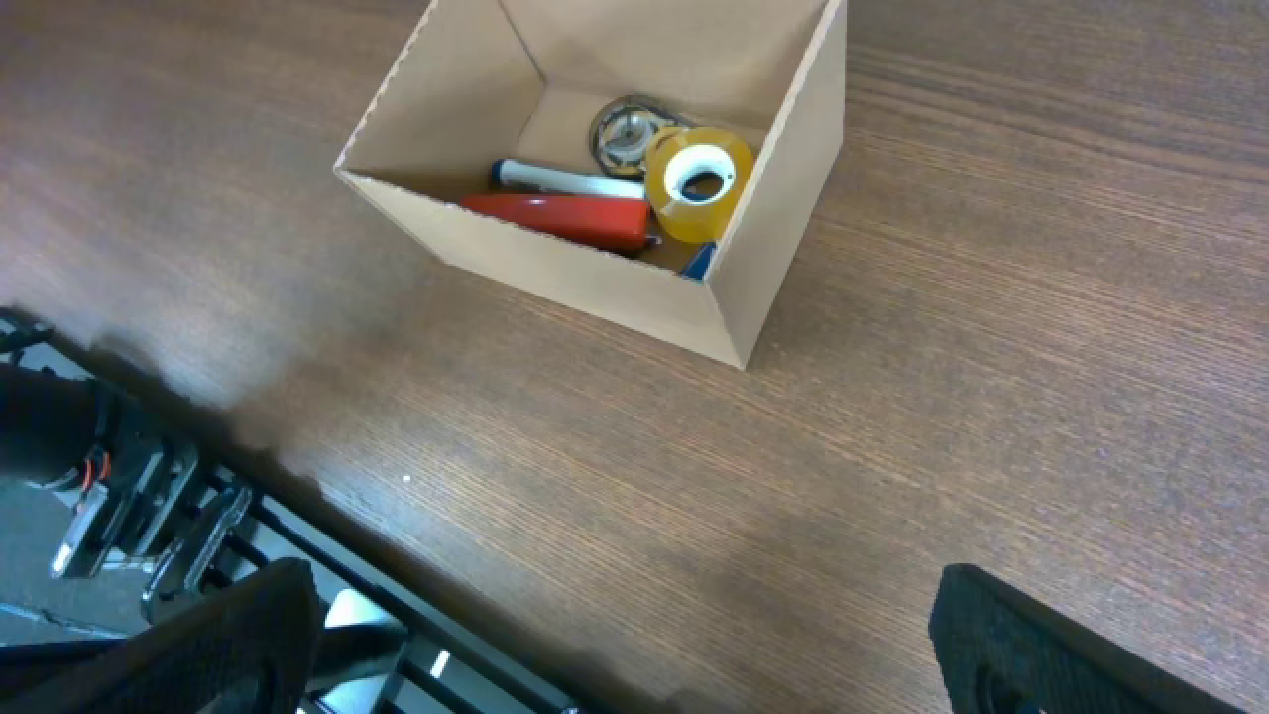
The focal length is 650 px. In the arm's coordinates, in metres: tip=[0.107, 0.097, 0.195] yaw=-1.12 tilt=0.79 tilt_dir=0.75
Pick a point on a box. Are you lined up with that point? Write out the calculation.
Box: at (512, 66)
Going straight down, the gripper lands at: (760, 576)
Gap right in the image: about -0.123 m
Gap up in the image: about 0.275 m
Image right, in the arm's axes = (cos(yaw), sin(yaw)) = (cos(-1.12), sin(-1.12)) = (0.436, -0.900)
Image up, in the arm's axes = (-sin(yaw), cos(yaw)) = (0.900, 0.436)
Move = gap right * image right + gap up * image up = -0.123 * (0.436, -0.900) + 0.275 * (0.900, 0.436) = (0.194, 0.231) m
New position = tip + move = (0.107, 0.097) + (0.194, 0.231) = (0.301, 0.328) m
Distance to move = sqrt(0.194^2 + 0.231^2) = 0.302 m
Lined up (within 0.02 m)? 0.302 >= 0.02, so no
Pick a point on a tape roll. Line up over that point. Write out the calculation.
Tape roll: at (698, 157)
Going straight down, the gripper lands at: (760, 576)
Gap right in the image: about -0.018 m
Gap up in the image: about 0.197 m
Image right, in the arm's axes = (cos(yaw), sin(yaw)) = (cos(-1.12), sin(-1.12)) = (0.436, -0.900)
Image up, in the arm's axes = (-sin(yaw), cos(yaw)) = (0.900, 0.436)
Move = gap right * image right + gap up * image up = -0.018 * (0.436, -0.900) + 0.197 * (0.900, 0.436) = (0.169, 0.102) m
New position = tip + move = (0.107, 0.097) + (0.169, 0.102) = (0.276, 0.199) m
Distance to move = sqrt(0.169^2 + 0.102^2) = 0.197 m
Lined up before moving (within 0.02 m)? 0.197 >= 0.02, so no
